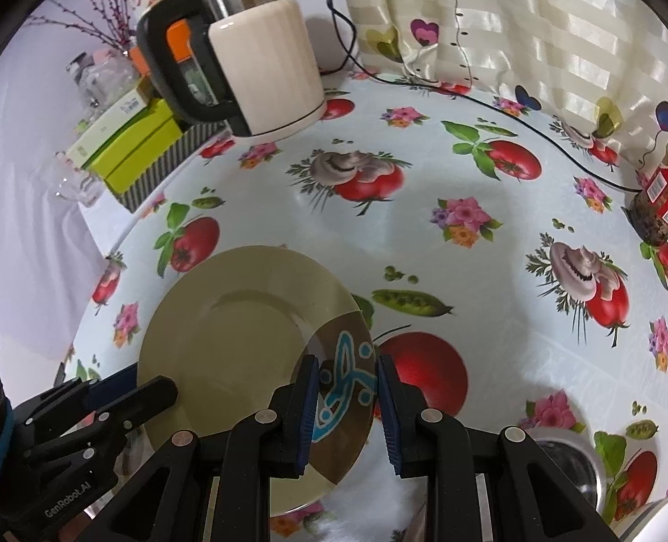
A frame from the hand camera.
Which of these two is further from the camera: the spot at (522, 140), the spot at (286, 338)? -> the spot at (522, 140)
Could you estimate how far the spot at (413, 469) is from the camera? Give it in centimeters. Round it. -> about 6 cm
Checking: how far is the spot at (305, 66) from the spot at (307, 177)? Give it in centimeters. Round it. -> about 15 cm
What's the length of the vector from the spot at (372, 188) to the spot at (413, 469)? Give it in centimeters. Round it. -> about 23 cm
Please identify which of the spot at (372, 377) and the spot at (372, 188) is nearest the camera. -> the spot at (372, 377)
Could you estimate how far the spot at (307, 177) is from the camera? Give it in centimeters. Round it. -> about 27 cm
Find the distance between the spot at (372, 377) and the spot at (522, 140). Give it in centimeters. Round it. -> about 32 cm
